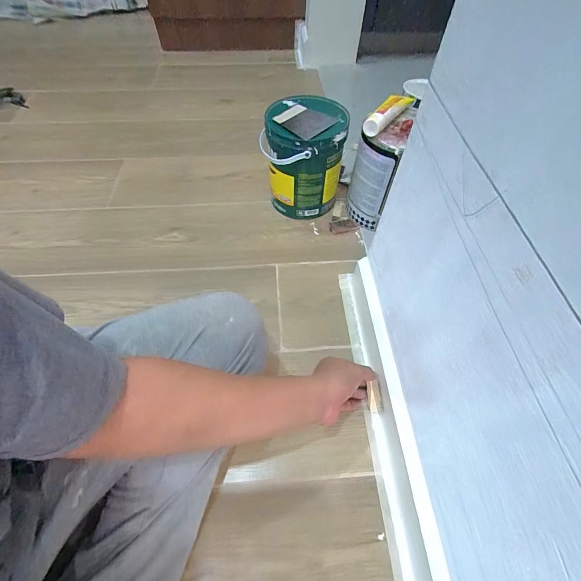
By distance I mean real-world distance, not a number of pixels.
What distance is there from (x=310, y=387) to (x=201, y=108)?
3.370 ft

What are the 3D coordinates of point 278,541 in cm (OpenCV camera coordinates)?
(-1.6, 34.2, 43.2)

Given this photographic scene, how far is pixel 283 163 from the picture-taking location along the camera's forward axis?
628mm

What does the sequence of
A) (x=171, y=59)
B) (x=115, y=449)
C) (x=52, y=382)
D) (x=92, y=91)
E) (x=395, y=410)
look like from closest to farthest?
(x=52, y=382) → (x=115, y=449) → (x=395, y=410) → (x=92, y=91) → (x=171, y=59)

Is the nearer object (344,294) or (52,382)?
(52,382)

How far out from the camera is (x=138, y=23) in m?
1.571

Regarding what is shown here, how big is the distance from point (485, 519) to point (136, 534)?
37.5cm

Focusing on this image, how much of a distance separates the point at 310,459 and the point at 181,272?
0.434m

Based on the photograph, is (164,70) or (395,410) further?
(164,70)

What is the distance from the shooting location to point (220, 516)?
441 millimetres

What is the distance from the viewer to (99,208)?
79.6cm

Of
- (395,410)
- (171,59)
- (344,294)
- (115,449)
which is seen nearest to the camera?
(115,449)

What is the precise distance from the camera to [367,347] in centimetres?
59.8

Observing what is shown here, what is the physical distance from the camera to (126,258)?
705 millimetres

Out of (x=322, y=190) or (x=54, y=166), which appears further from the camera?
(x=54, y=166)

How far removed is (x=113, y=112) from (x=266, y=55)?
640 mm

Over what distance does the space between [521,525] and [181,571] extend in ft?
1.309

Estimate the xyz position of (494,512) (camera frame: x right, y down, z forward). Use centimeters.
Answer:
(17.6, 19.2, 27.3)

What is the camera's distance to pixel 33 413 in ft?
0.679

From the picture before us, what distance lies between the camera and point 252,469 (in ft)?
1.561

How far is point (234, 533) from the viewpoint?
434 mm

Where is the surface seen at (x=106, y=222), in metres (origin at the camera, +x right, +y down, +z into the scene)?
(-0.446, -0.166, 0.770)

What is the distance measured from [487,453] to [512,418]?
0.189ft
